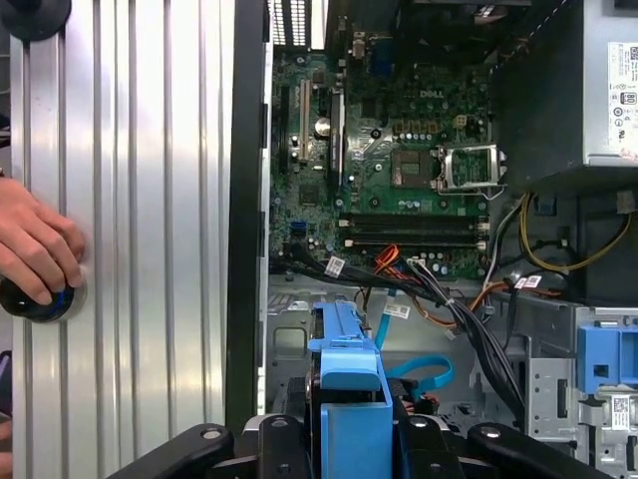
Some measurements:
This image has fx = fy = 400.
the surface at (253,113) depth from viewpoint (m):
0.272
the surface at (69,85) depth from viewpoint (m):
0.447
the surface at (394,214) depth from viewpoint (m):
0.425
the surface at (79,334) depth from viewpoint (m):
0.441
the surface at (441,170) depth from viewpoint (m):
0.432
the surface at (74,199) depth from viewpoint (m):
0.443
